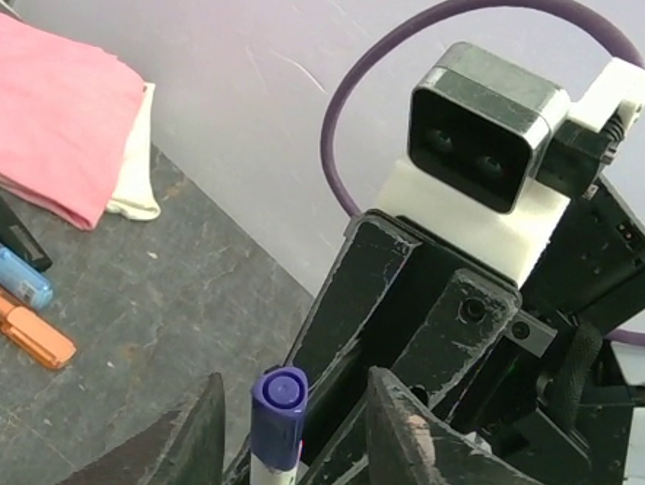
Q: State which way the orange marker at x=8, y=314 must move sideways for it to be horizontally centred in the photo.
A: Right.
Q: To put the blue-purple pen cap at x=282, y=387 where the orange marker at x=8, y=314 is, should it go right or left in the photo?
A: Left.
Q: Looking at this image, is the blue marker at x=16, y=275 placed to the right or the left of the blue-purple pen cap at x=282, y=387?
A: Left.
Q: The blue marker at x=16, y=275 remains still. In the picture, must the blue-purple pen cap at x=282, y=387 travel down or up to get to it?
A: Up.
